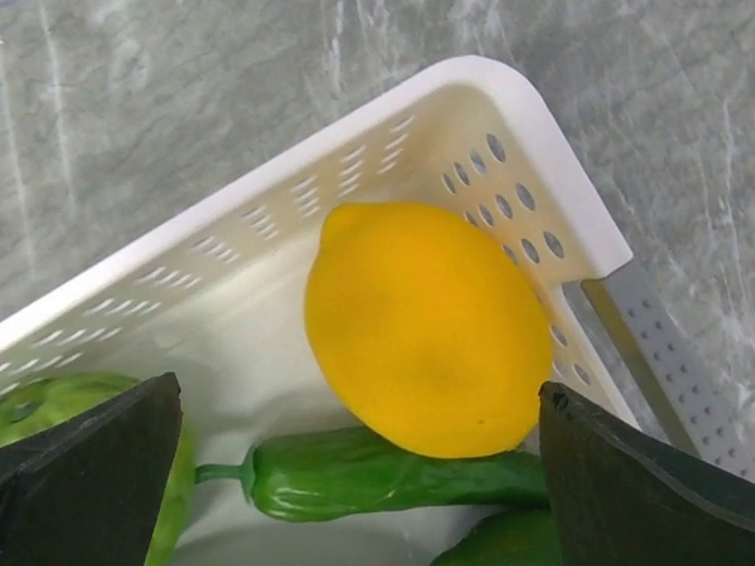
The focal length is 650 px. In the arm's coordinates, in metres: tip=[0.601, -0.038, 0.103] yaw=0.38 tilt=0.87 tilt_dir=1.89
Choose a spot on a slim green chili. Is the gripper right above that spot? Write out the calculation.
Slim green chili: pixel (377, 475)
Where the gripper would land: (351, 376)
Offset right in the image: about 0.008 m
Offset up in the image: about -0.033 m
Image right, in the arm's axes = (cos(yaw), sin(yaw)) = (cos(0.38), sin(0.38)) = (0.929, 0.371)
Image up, in the arm's axes = (-sin(yaw), cos(yaw)) = (-0.371, 0.929)
Move = offset right * image right + offset up * image up = 0.008 * (0.929, 0.371) + (-0.033) * (-0.371, 0.929) = (0.020, -0.028) m
New position = tip + move = (0.601, -0.038) + (0.020, -0.028) = (0.621, -0.066) m
Length of the move = sqrt(0.020^2 + (-0.028)^2) = 0.034 m
Lined up (within 0.02 m)? 0.034 >= 0.02, so no
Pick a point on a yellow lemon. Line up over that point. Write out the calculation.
Yellow lemon: pixel (429, 330)
Where the gripper would land: (351, 376)
Offset right in the image: about 0.022 m
Offset up in the image: about 0.014 m
Image right, in the arm's axes = (cos(yaw), sin(yaw)) = (cos(0.38), sin(0.38)) = (0.929, 0.371)
Image up, in the arm's axes = (-sin(yaw), cos(yaw)) = (-0.371, 0.929)
Move = offset right * image right + offset up * image up = 0.022 * (0.929, 0.371) + 0.014 * (-0.371, 0.929) = (0.015, 0.021) m
New position = tip + move = (0.601, -0.038) + (0.015, 0.021) = (0.616, -0.017) m
Length of the move = sqrt(0.015^2 + 0.021^2) = 0.026 m
Already lined up (within 0.02 m)? 0.026 >= 0.02, so no
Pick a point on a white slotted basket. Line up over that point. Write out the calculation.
White slotted basket: pixel (512, 121)
Where the gripper would land: (351, 376)
Offset right in the image: about 0.038 m
Offset up in the image: about 0.065 m
Image right, in the arm's axes = (cos(yaw), sin(yaw)) = (cos(0.38), sin(0.38)) = (0.929, 0.371)
Image up, in the arm's axes = (-sin(yaw), cos(yaw)) = (-0.371, 0.929)
Move = offset right * image right + offset up * image up = 0.038 * (0.929, 0.371) + 0.065 * (-0.371, 0.929) = (0.011, 0.074) m
New position = tip + move = (0.601, -0.038) + (0.011, 0.074) = (0.612, 0.036) m
Length of the move = sqrt(0.011^2 + 0.074^2) = 0.075 m
Already lined up (within 0.02 m)? 0.075 >= 0.02, so no
